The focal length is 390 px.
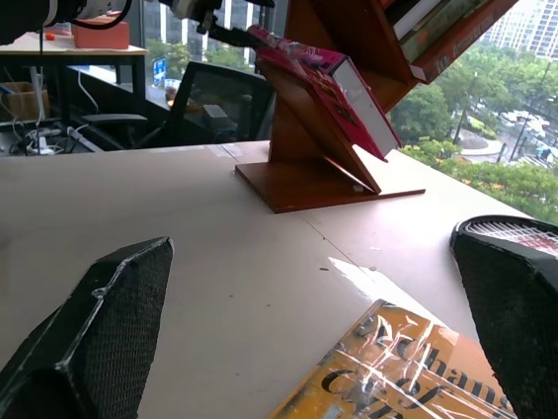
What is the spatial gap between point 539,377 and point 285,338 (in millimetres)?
251

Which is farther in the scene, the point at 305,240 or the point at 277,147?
the point at 277,147

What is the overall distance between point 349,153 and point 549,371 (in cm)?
51.4

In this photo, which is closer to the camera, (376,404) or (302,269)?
(376,404)

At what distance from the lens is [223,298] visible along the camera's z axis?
13.45 inches

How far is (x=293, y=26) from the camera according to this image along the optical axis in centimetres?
52.3

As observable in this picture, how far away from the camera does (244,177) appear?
1.936 feet

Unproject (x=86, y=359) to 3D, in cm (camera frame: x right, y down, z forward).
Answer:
(-3.0, 2.4, 6.1)

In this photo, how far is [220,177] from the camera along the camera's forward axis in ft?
1.92

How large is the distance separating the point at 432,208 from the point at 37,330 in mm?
594

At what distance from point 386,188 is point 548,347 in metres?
0.58

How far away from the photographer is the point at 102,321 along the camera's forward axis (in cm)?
6.5

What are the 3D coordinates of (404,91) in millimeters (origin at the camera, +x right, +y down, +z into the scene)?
(176, -166, 542)

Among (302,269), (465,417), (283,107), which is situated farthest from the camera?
(283,107)

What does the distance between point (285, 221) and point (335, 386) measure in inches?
10.12

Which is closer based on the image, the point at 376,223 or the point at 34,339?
the point at 34,339

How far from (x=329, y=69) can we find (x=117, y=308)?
1.165 feet

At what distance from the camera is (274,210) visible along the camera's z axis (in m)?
0.51

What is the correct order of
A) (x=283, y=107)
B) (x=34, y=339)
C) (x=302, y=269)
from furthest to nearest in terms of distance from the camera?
(x=283, y=107), (x=302, y=269), (x=34, y=339)

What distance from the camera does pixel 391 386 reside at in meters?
0.26

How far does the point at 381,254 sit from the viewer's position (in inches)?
17.82

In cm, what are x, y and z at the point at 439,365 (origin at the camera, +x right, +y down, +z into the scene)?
(11.7, 11.3, 28.3)

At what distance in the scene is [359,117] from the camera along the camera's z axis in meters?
0.43
